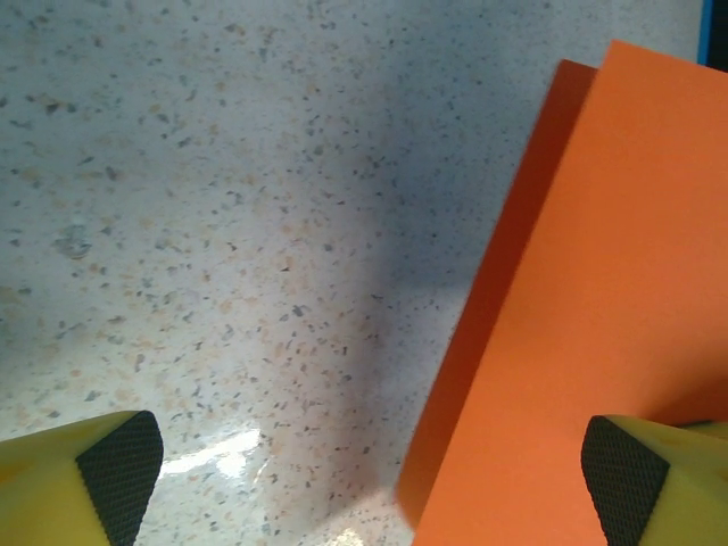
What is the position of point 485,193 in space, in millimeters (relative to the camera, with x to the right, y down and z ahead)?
(65, -42, 237)

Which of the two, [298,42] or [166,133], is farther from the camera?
[298,42]

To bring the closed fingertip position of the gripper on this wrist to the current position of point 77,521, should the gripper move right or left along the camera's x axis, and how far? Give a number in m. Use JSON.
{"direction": "left", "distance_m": 0.046}

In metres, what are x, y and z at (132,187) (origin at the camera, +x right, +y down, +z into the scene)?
(-0.062, -0.023, 0.119)

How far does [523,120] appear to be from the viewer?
0.26 m

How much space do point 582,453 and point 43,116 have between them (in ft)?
0.47

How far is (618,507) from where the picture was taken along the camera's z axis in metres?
0.08

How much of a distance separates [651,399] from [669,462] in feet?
0.22

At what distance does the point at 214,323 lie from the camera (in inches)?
5.46

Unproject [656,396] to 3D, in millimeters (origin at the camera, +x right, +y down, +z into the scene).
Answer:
(84, 36, 126)

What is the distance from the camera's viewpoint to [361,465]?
0.622ft

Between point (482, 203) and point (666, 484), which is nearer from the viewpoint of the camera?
point (666, 484)

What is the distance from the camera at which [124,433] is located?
82mm

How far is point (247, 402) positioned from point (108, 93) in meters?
0.10

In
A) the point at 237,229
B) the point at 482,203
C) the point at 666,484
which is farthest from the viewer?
the point at 482,203

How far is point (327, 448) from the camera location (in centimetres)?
17.5

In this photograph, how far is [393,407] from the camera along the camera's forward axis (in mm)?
201

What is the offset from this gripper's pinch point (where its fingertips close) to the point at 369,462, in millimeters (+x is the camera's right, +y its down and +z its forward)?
(1, 49, 100)

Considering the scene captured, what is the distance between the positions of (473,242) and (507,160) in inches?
2.16

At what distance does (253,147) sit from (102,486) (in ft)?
0.34

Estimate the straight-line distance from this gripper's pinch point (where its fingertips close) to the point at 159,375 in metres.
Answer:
0.07

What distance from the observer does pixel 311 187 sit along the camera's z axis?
0.16m

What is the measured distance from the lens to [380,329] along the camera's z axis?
19.0cm

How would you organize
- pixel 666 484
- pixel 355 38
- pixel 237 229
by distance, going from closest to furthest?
pixel 666 484 → pixel 237 229 → pixel 355 38

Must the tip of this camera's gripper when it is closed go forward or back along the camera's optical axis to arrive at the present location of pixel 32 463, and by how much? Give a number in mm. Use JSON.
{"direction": "back", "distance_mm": 24}

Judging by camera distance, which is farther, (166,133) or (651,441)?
(166,133)

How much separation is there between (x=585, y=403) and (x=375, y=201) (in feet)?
0.34
